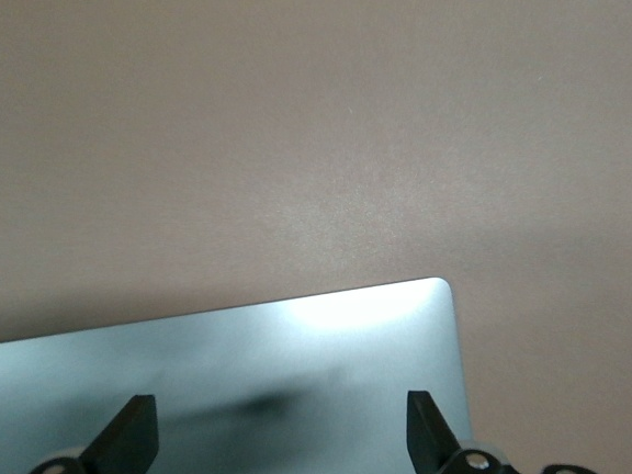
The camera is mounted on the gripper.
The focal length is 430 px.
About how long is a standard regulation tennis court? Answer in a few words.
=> About 23.8 metres (78 feet)
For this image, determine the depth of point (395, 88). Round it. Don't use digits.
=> Ten inches
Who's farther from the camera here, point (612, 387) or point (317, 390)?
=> Point (612, 387)
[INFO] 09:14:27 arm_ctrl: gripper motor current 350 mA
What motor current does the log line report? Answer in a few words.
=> 350 mA
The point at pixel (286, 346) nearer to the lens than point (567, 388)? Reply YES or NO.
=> YES
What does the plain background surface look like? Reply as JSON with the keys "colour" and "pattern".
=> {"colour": "brownish beige", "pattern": "plain"}
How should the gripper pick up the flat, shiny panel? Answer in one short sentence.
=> Grip it gently by an edge so its smooth surface doesn't get scratched.
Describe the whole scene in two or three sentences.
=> A flat, silvery panel with a rounded corner lies in the lower part of the view, against a plain brownish-beige surface. Light reflects brightly near its top edge, and a dark, blurry reflection shows lower down. The two black fingers of the gripper reach in from the bottom.
